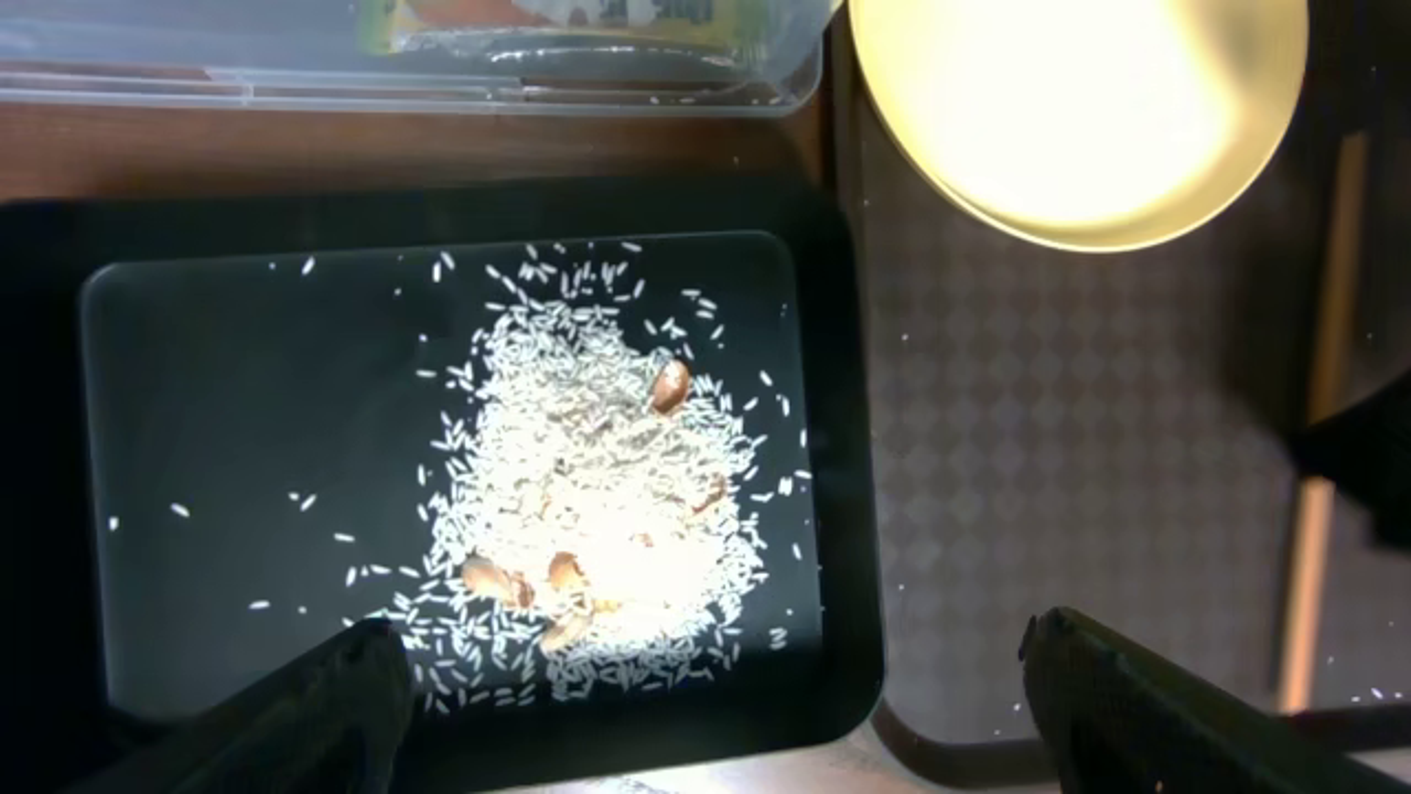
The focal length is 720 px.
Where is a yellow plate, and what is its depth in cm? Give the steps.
Pixel: (1090, 113)
Edges: (887, 125), (1286, 125)
Size in the image = 1286 − 887 = 399 px
Physical size ≈ 15.4 cm
Distance = focal length × physical size ÷ size in the image = 720 × 15.4 ÷ 399 = 27.8 cm
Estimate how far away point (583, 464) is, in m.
0.257
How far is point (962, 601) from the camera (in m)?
0.275
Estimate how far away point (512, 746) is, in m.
0.245
